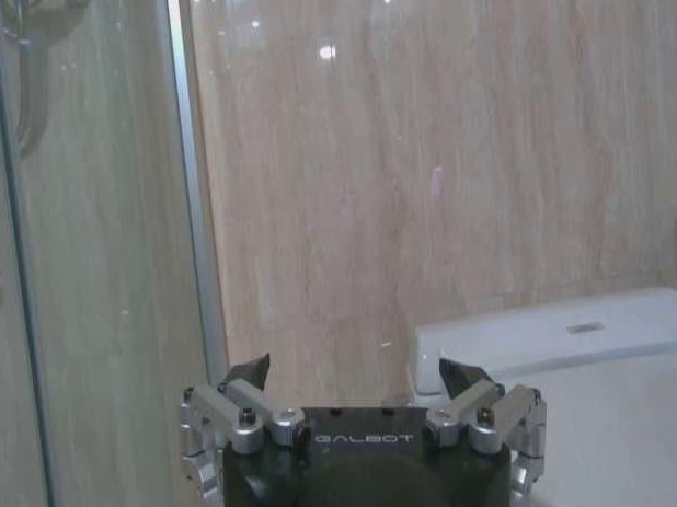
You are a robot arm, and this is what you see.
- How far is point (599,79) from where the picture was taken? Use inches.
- It's roughly 26.3 in from the lens.
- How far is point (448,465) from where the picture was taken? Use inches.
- It's roughly 4.6 in from the lens.
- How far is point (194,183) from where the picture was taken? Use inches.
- It's roughly 25.4 in from the lens.
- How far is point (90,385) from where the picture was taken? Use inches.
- It's roughly 27.6 in from the lens.
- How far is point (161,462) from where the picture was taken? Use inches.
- It's roughly 28.8 in from the lens.
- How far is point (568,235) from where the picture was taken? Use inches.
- It's roughly 26.4 in from the lens.
